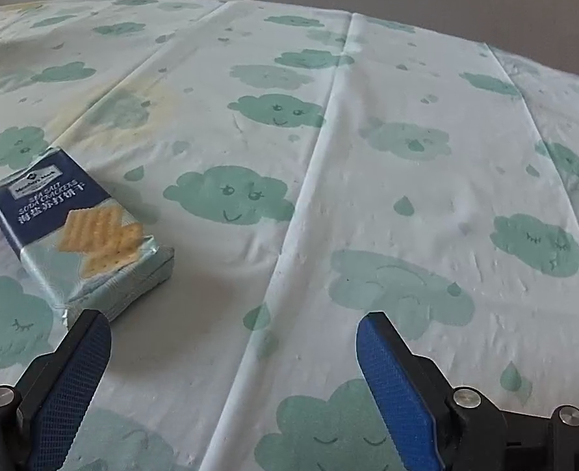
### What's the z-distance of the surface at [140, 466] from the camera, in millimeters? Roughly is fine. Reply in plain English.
Approximately 113 mm.

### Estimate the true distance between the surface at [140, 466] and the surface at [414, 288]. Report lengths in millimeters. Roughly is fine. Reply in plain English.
About 133 mm apart.

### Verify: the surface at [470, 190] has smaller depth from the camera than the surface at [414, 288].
no

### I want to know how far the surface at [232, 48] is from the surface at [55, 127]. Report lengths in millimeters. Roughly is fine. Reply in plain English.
That's roughly 184 mm.

